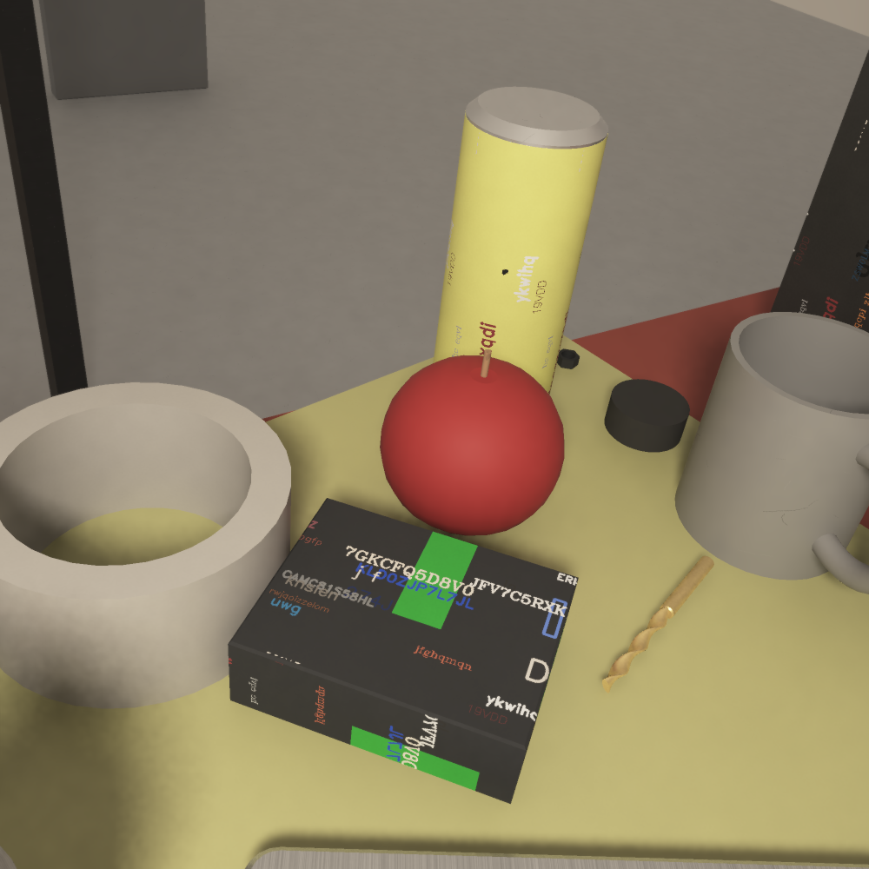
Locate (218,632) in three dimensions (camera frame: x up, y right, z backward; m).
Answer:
(-0.059, -0.064, -0.281)

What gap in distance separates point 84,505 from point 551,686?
17.5 centimetres

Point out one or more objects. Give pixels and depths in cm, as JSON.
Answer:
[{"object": "nut", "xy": [567, 359], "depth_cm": 45.4}]

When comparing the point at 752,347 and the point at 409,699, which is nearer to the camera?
the point at 409,699

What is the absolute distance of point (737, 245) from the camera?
8.782 ft

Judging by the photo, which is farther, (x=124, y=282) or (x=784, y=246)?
(x=784, y=246)

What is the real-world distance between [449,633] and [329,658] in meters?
0.037

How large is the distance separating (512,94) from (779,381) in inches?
6.11

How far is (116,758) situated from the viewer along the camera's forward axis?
10.62 inches

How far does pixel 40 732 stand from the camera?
0.898 feet

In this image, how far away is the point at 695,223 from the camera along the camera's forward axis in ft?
9.070

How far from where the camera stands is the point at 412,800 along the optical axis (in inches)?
10.60

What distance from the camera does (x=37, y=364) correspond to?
1.878 meters

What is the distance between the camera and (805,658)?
0.327 meters

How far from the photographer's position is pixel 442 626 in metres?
0.284

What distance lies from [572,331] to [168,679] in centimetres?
198.8

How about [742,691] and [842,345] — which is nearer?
[742,691]

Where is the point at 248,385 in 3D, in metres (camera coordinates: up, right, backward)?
(0.099, -0.373, -1.899)
